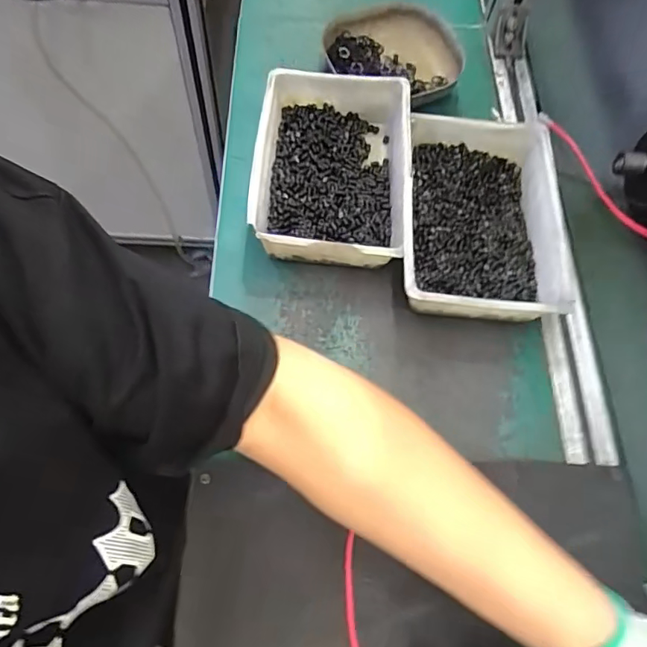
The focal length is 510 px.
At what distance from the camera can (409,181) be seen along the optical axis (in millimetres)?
453

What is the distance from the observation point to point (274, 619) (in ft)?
1.167

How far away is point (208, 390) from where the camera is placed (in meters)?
0.252

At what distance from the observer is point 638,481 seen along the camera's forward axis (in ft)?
1.325

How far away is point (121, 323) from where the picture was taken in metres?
0.224

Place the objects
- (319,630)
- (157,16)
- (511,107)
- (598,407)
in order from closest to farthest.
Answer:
(319,630) → (598,407) → (511,107) → (157,16)

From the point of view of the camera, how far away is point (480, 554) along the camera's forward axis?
263 mm

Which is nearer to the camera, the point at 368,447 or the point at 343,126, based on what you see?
the point at 368,447

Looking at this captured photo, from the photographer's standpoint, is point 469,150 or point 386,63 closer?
point 469,150

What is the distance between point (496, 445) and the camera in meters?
0.411

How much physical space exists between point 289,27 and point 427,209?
1.042 ft

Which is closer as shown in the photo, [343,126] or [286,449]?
[286,449]

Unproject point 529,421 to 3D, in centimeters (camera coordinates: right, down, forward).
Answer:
(17.1, 8.1, 42.0)

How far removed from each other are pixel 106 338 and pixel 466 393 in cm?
30.7

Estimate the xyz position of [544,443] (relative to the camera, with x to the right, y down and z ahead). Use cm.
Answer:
(18.0, 9.7, 41.1)

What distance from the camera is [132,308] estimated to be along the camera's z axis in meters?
0.227

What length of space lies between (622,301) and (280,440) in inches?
14.01

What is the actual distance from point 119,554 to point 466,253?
36.1 centimetres

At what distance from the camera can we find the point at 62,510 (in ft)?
0.721

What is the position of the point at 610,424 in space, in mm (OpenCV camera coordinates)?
(241, 85, 424)

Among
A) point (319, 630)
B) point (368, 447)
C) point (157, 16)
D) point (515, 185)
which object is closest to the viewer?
point (368, 447)

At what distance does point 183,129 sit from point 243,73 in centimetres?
29.4

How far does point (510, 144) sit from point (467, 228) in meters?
0.102
